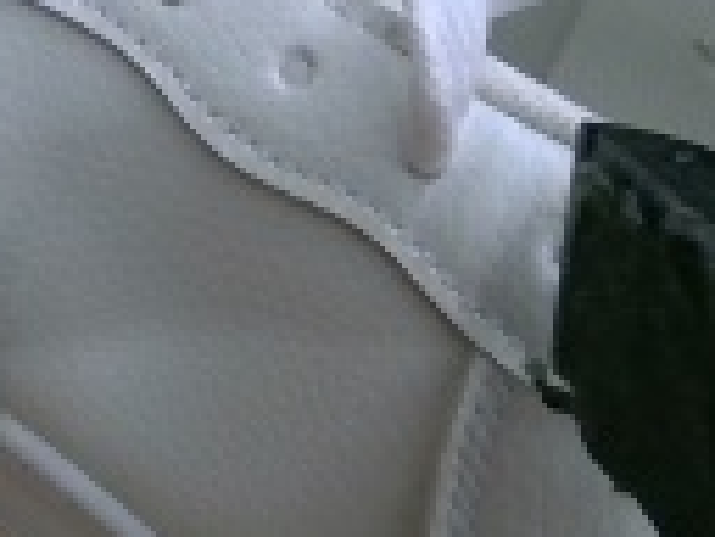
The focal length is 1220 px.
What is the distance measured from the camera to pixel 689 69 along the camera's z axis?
14.3 cm

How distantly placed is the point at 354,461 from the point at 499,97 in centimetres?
3.9

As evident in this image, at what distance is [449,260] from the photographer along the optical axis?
115mm

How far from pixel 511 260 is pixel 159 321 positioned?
0.038 meters

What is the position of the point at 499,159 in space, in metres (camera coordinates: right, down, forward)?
(0.012, -0.010, 0.114)

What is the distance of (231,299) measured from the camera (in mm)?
125

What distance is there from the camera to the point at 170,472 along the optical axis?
14.1 cm

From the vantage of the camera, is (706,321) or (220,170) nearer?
(706,321)

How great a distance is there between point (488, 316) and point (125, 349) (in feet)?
0.135

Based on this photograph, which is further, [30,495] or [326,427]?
[30,495]

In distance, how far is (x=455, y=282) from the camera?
0.115 metres

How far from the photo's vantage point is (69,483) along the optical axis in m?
0.144

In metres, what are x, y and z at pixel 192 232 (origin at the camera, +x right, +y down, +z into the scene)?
(-0.017, -0.004, 0.123)

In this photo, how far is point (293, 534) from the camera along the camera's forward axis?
0.142m

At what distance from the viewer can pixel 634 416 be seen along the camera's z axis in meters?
0.097

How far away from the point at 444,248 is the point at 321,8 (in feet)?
0.082

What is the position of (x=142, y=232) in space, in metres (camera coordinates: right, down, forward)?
(-0.023, -0.004, 0.125)

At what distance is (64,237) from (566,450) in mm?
55

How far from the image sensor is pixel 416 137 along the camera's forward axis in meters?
0.110

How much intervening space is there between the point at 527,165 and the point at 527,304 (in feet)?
0.042

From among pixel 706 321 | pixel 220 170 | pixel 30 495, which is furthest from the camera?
pixel 30 495

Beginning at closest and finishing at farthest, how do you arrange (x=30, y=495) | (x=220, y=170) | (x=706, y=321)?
(x=706, y=321)
(x=220, y=170)
(x=30, y=495)
